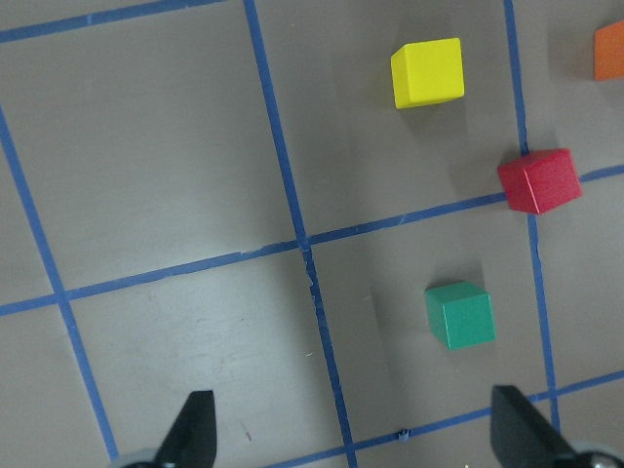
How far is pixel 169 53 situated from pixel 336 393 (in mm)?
377

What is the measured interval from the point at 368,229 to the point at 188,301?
0.19 metres

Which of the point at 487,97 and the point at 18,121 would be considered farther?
the point at 487,97

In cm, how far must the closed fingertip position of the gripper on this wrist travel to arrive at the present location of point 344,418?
36.0

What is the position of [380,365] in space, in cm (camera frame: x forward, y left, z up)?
(48.5, -7.1, -13.9)

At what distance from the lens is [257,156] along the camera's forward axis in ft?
1.43

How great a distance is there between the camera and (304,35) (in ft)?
1.38

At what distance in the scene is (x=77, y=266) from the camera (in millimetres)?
433

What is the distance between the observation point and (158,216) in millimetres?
434

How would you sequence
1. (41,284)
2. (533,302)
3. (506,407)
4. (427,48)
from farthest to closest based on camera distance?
1. (533,302)
2. (41,284)
3. (427,48)
4. (506,407)

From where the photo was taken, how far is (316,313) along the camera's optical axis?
1.534ft

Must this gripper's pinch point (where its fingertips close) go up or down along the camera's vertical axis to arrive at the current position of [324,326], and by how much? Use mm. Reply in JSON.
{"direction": "down", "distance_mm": 37}

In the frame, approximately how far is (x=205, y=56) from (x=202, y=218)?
0.15 metres

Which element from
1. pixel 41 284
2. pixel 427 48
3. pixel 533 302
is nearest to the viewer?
pixel 427 48

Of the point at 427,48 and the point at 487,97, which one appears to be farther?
the point at 487,97

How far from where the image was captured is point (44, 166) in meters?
0.41

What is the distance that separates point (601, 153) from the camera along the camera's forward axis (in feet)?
1.56

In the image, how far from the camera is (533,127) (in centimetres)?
46.3

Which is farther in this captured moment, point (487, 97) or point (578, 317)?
point (578, 317)

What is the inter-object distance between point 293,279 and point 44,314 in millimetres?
243

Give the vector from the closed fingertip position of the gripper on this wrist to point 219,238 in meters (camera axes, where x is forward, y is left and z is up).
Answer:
(0.283, 0.105, 0.055)

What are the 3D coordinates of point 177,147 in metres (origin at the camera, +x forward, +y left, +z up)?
(0.425, 0.128, 0.083)

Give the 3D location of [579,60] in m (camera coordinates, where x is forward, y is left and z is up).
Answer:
(0.456, -0.268, 0.177)

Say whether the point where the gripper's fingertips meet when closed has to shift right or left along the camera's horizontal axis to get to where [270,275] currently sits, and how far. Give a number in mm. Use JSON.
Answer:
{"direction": "left", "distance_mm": 57}

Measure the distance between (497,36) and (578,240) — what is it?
9.12 inches

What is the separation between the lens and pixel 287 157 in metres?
0.44

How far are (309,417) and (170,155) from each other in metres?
0.31
